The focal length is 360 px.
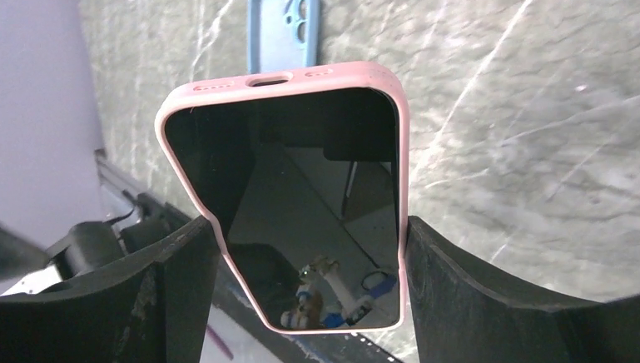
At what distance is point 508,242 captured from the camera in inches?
8.97

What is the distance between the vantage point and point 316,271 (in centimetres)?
15.1

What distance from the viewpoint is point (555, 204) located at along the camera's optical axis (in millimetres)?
204

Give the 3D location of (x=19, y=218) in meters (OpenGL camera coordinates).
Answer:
(-0.555, -0.068, -0.672)

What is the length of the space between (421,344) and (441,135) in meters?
0.155

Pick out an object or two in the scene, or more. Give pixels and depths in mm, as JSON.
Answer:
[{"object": "phone", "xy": [301, 185], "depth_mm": 122}]

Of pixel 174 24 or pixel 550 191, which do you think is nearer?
pixel 550 191

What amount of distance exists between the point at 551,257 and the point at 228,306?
1.370 ft

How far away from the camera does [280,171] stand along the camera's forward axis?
11.9cm

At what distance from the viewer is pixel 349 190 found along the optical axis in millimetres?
121

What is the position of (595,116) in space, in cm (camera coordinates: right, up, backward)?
(14.2, 3.4, -18.0)

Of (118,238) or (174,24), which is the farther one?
(118,238)

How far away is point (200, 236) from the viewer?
12.0 centimetres

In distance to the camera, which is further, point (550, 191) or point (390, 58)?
point (390, 58)

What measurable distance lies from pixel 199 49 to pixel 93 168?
485mm

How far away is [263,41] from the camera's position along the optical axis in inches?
12.69

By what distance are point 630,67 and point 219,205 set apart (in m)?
0.197

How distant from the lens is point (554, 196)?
203 millimetres
